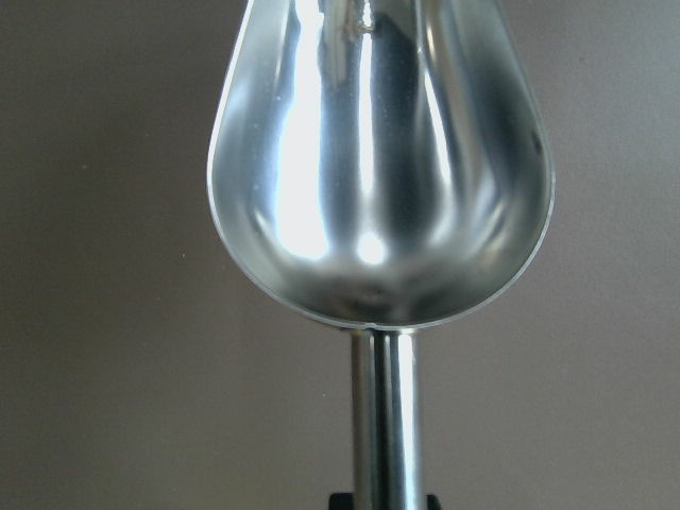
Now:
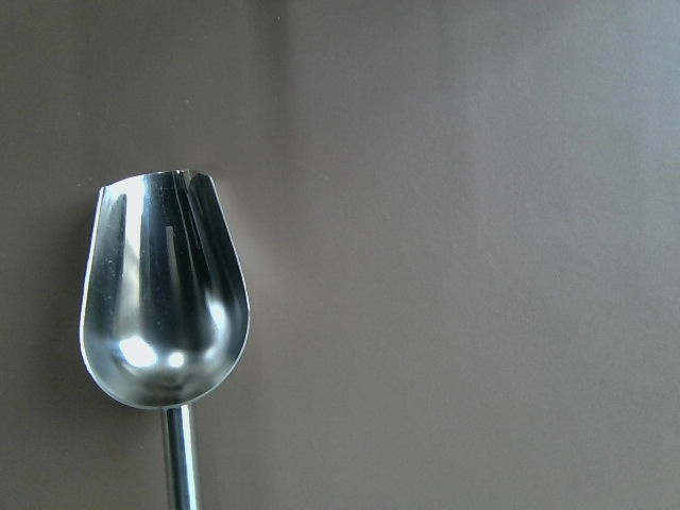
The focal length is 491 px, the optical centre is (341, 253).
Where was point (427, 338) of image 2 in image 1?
out of view
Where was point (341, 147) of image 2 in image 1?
[612, 20]
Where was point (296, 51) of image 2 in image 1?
out of view
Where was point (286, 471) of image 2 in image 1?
[500, 430]
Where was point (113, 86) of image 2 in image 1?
out of view
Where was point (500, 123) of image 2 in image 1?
out of view
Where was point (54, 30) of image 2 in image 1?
out of view
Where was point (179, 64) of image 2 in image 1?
out of view
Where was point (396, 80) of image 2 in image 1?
out of view
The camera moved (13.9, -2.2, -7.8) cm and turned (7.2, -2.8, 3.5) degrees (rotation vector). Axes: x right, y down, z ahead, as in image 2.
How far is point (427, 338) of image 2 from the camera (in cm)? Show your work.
Same point in image 1: out of view, so can't triangulate
Depth by eye ≈ 32.5 cm
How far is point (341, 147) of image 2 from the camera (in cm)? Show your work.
Same point in image 1: (612, 20)
Lens distortion: small
With the camera's turn undone = (612, 20) rotated by (-7.2, 2.8, -3.5) degrees = (616, 70)
Disparity in x = 616 − 341 = 275 px
Pixels from centre = 616 − 341 = 275 px
Depth = (focal length × move right − pixels from centre × move ahead) ÷ disparity = (491 × 13.9 − 275 × (-7.8)) ÷ 275 = (6824.9 − (-2145)) ÷ 275 = 8969.9 ÷ 275 = 32.6 cm
